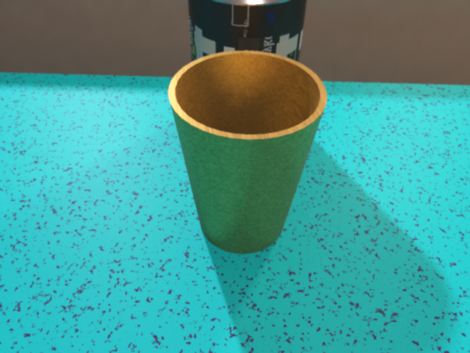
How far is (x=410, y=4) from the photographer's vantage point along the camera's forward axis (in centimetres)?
46.7

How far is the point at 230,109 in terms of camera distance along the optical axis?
9.61 inches

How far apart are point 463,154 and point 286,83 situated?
16.6 cm

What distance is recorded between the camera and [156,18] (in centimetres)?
48.4

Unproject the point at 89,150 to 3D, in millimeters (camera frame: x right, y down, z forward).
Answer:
(-104, -19, 310)

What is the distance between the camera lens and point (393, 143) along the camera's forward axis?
1.055 feet

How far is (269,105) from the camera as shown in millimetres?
240

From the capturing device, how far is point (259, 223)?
22.6cm

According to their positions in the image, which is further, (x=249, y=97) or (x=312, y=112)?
(x=249, y=97)

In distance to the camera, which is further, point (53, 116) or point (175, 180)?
point (53, 116)

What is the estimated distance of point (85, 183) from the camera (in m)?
0.286

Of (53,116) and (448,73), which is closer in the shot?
(53,116)

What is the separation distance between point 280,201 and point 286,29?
106 millimetres

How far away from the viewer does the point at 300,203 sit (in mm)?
277

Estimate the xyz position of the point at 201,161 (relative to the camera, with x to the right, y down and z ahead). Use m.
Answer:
(-0.015, -0.007, 0.197)

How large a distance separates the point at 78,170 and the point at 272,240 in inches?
5.54

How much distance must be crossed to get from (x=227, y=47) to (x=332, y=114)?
123 mm
